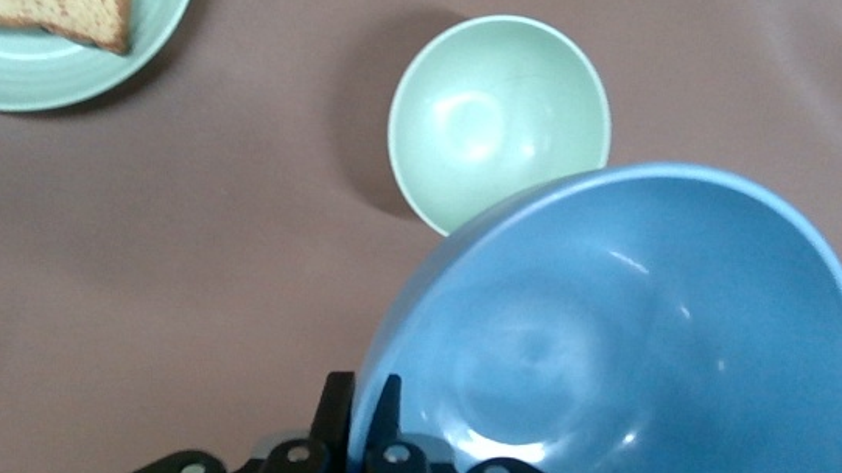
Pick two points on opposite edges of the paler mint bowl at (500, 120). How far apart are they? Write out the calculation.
Actual span ≈ 13.5 cm
Opposite edges: (389, 156), (593, 67)
Span in the image = √((593 - 389)² + (156 - 67)²) = 223 px
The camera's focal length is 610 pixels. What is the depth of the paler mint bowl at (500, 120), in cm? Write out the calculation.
Distance = focal length × actual span / span in the image = 610 × 13.5 / 223 = 36.9 cm
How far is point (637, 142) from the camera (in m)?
0.429
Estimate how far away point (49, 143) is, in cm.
34.6
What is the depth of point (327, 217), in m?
0.388
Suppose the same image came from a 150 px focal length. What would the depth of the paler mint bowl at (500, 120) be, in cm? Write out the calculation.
Distance = focal length × actual span / span in the image = 150 × 13.5 / 223 = 9.1 cm
